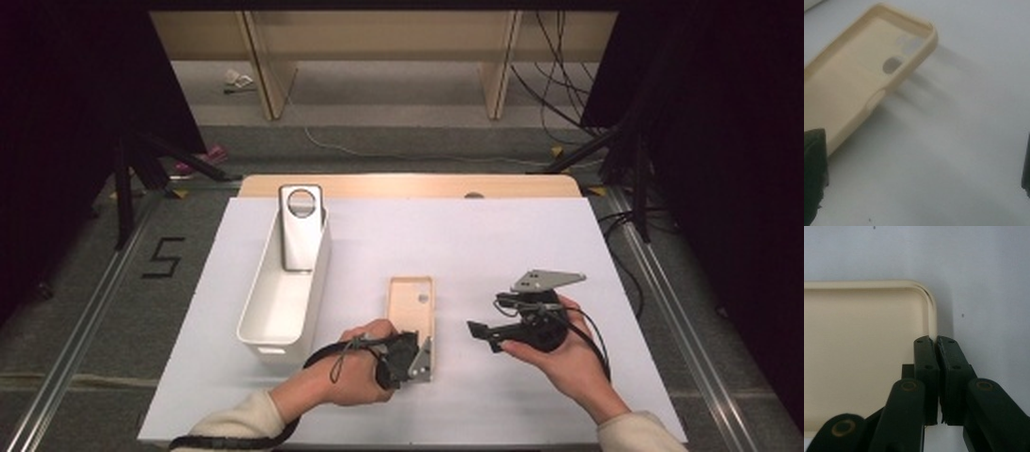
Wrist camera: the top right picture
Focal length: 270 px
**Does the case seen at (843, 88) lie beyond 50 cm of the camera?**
Nope

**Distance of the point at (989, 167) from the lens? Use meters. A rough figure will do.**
The point at (989, 167) sits about 0.18 m away.

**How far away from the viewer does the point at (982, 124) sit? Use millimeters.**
Its depth is about 204 mm.

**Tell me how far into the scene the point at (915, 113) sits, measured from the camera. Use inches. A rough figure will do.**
9 in from the camera.

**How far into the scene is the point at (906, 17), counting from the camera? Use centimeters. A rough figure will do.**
23 cm, roughly.

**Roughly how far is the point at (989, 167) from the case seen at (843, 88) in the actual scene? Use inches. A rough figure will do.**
Somewhere around 5 in.

